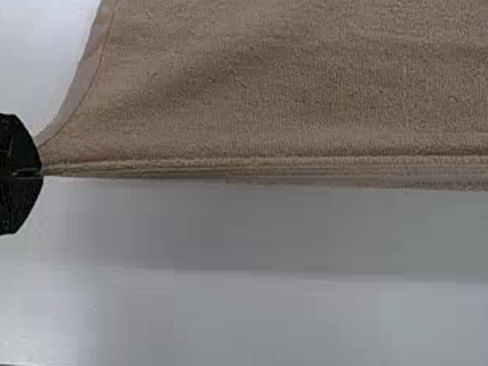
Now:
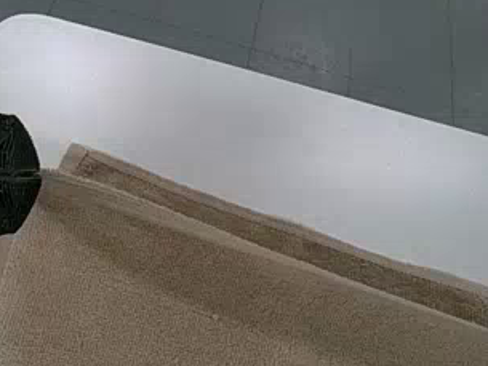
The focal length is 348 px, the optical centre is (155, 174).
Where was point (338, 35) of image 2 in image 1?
out of view
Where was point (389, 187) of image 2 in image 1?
out of view
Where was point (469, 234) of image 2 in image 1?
out of view
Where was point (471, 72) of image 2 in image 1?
out of view
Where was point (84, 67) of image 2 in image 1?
out of view
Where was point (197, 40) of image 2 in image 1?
out of view
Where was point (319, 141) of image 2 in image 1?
out of view
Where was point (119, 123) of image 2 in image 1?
out of view
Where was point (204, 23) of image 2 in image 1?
out of view
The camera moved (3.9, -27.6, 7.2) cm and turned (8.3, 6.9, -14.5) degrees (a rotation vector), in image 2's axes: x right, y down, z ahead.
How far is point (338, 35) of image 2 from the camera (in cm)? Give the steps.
Match in image 1: out of view, so can't triangulate
Depth by eye ≈ 145.4 cm
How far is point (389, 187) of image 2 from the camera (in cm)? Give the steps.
Match in image 1: out of view, so can't triangulate
Depth by eye ≈ 30.7 cm
